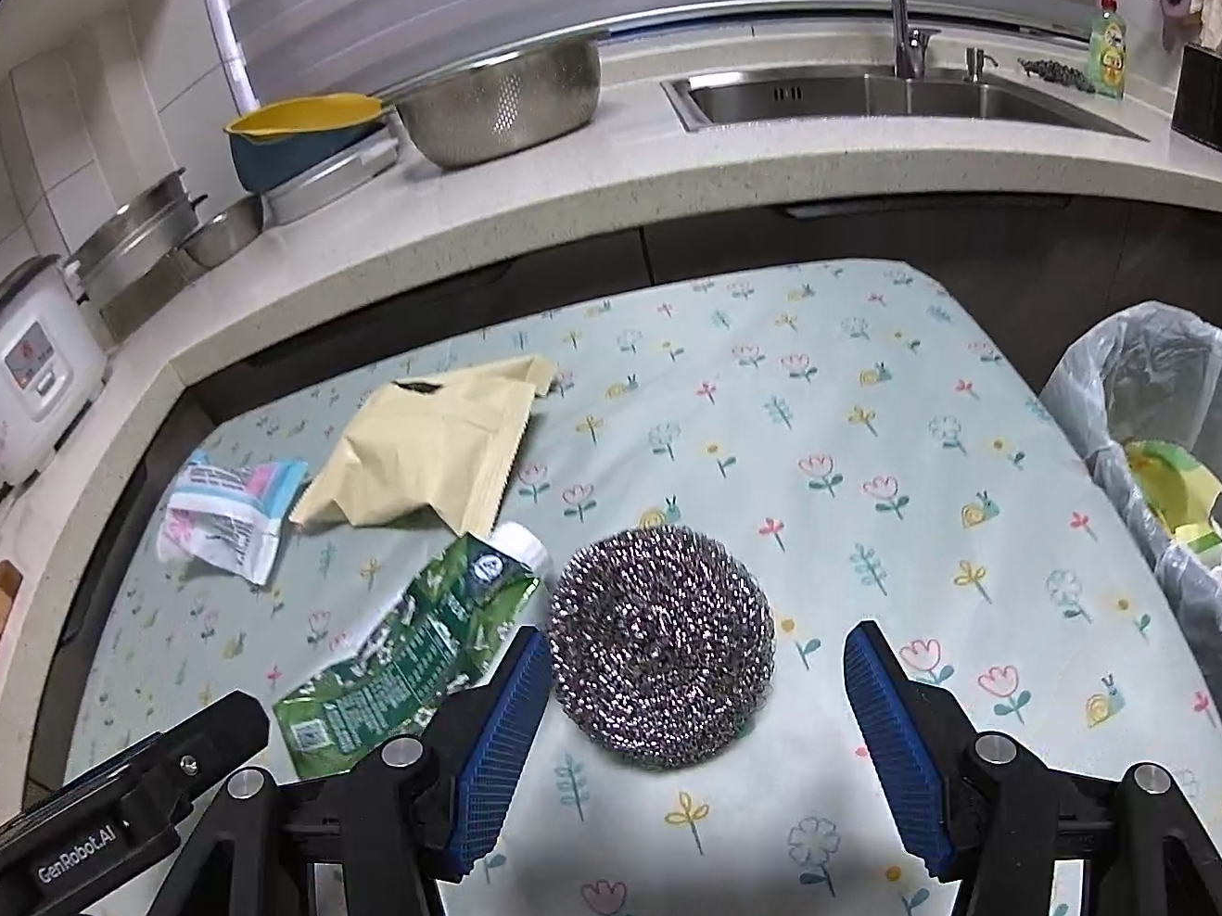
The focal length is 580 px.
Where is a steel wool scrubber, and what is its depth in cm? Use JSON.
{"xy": [662, 645], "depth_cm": 16.3}
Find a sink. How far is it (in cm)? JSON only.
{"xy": [879, 97], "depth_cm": 71.2}
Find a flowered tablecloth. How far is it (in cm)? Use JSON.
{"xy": [927, 464], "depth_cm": 24.2}
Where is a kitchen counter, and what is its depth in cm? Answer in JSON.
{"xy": [601, 187], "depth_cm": 37.5}
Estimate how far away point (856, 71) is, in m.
0.706
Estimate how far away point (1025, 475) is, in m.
0.230
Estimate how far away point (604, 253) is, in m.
0.425
